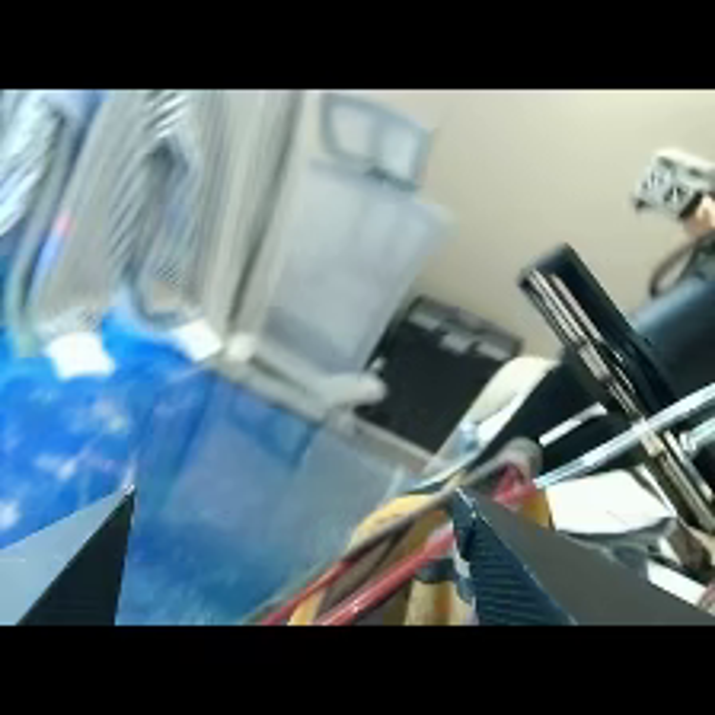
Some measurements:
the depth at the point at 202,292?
135.4 cm

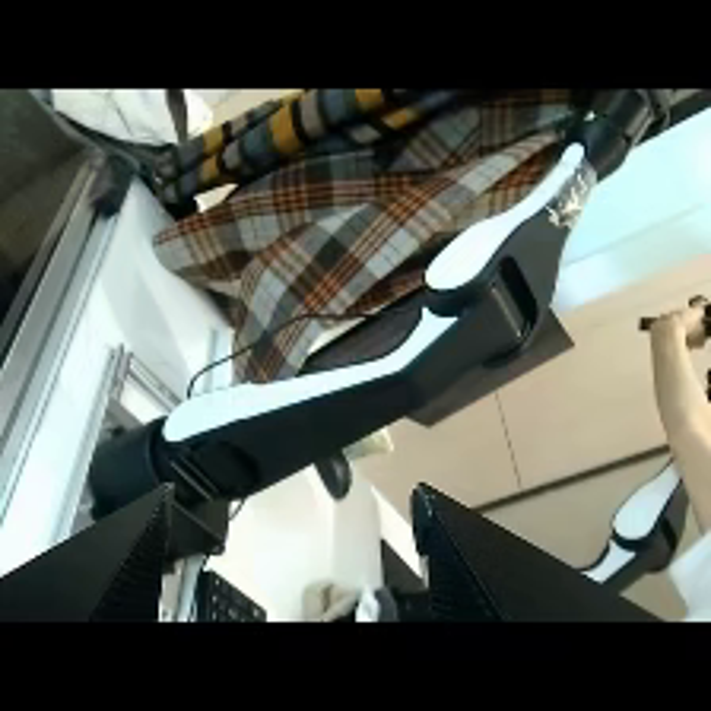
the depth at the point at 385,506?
143.9 cm

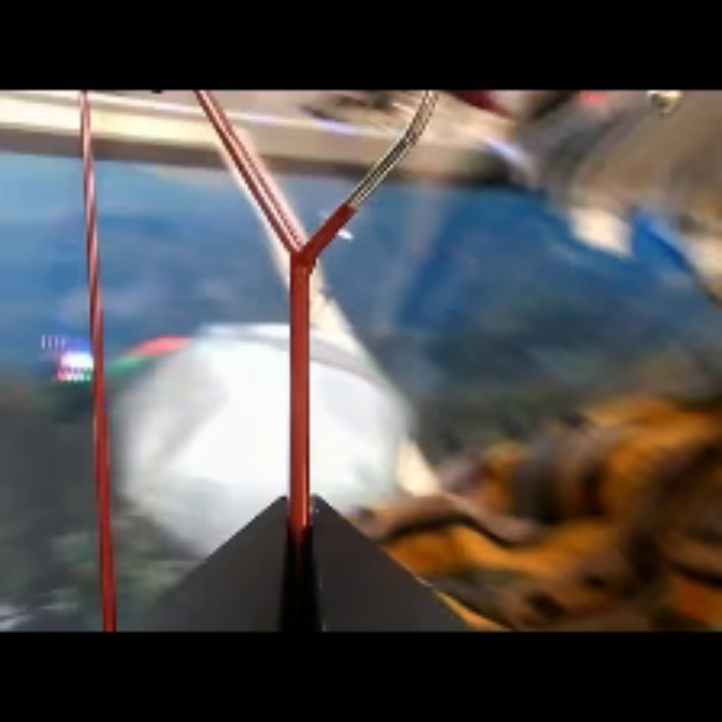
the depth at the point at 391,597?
10.2 cm

